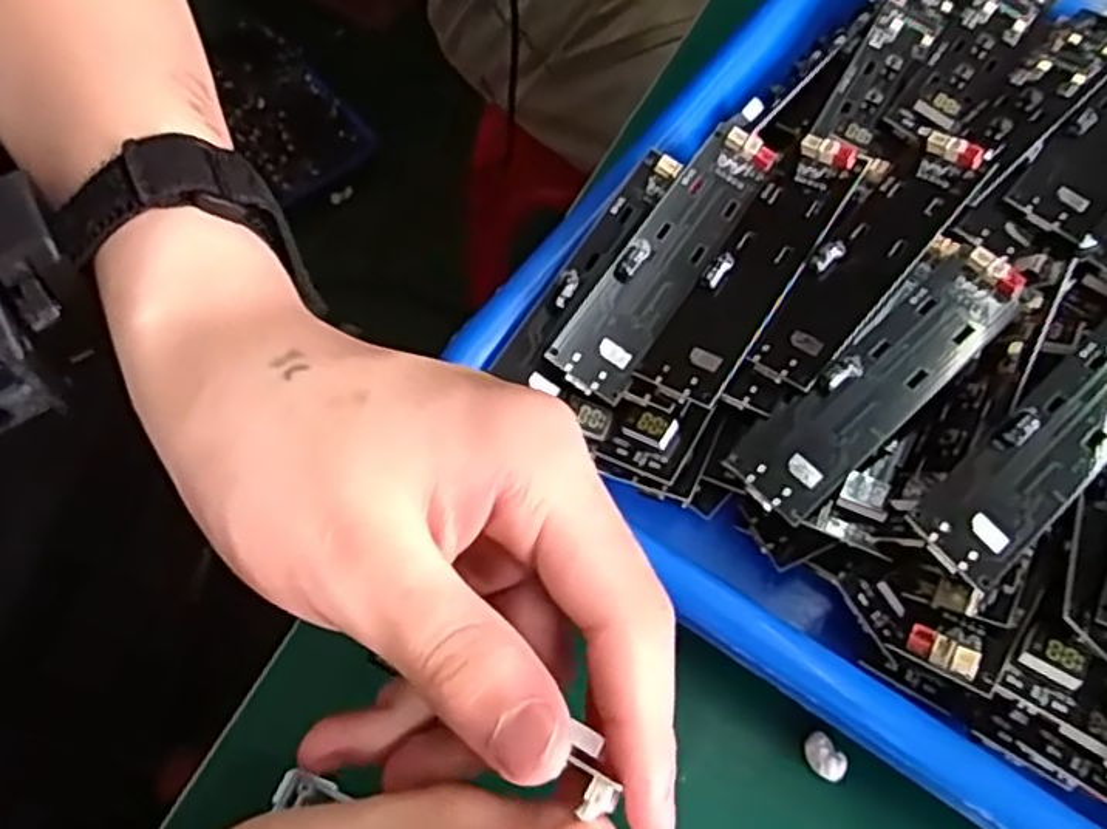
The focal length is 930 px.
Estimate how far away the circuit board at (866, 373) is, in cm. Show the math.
Edges: (997, 256), (754, 500)
Actual span ≈ 8.9 cm
Span in the image = √((997 - 754)² + (500 - 256)²) = 344 px
Distance = focal length × actual span / span in the image = 930 × 8.9 / 344 = 24.1 cm
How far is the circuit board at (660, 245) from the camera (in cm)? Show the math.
Edges: (746, 131), (574, 388)
Actual span ≈ 8.8 cm
Span in the image = √((746 - 574)² + (388 - 131)²) = 309 px
Distance = focal length × actual span / span in the image = 930 × 8.8 / 309 = 26.5 cm
